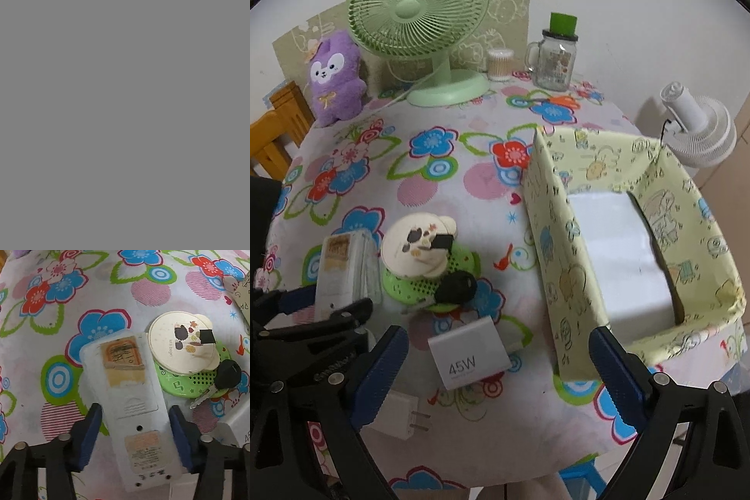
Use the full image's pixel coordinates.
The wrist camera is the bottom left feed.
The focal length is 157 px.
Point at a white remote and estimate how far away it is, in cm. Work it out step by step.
Position in the image: (130, 405)
Edges: (104, 418), (164, 401)
Size in pixels = sqrt((164 - 104)^2 + (418 - 401)^2) = 62 px
True size ≈ 4.3 cm
Distance = focal length * true size / size in pixels = 157 * 4.3 / 62 = 10.9 cm
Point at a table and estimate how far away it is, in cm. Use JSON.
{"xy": [107, 278], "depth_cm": 20.7}
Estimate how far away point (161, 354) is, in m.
0.153
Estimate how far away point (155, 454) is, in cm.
9.0
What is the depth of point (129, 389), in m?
0.107
